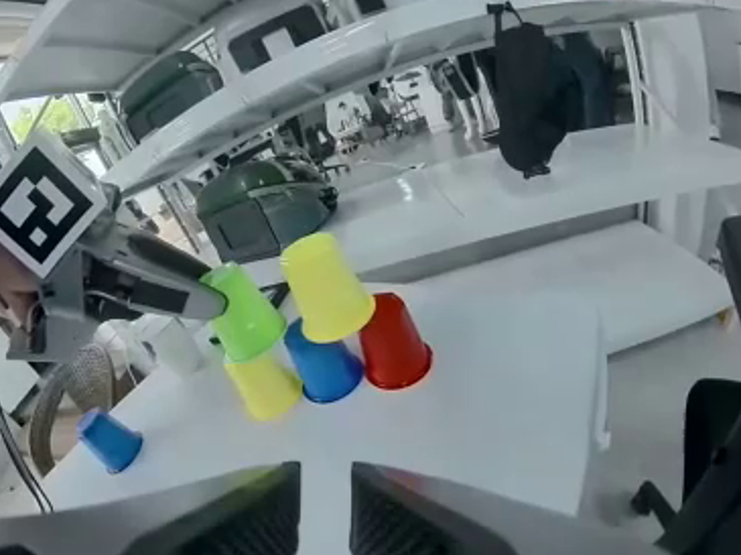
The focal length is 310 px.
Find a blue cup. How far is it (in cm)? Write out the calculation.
Location: (323, 364)
Edges: (294, 369), (347, 348)
Span in the image = √((347 - 294)² + (369 - 348)²) = 57 px
Physical span ≈ 5.8 cm
Distance = focal length · physical span / span in the image = 310 · 5.8 / 57 = 31.5 cm
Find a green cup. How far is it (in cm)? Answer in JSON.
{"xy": [244, 314], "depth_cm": 26.3}
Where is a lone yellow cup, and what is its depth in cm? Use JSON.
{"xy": [260, 389], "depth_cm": 31.8}
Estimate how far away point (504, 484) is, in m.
0.178
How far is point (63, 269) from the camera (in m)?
0.160
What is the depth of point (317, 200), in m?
0.797
